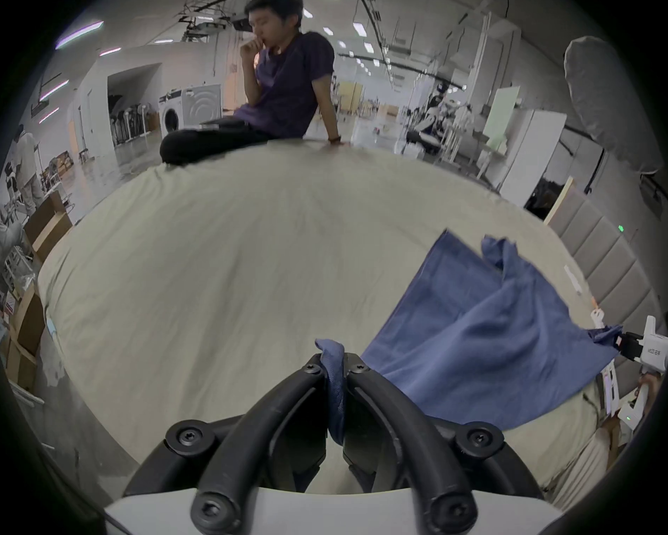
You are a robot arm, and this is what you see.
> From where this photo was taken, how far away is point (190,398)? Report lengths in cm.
about 13.1 centimeters
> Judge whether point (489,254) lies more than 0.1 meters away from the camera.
yes
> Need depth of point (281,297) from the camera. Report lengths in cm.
about 21.7 centimeters
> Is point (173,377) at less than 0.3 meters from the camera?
yes
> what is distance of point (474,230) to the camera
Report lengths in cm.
about 35.1 centimeters
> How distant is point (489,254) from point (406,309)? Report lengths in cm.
about 23.4 centimeters
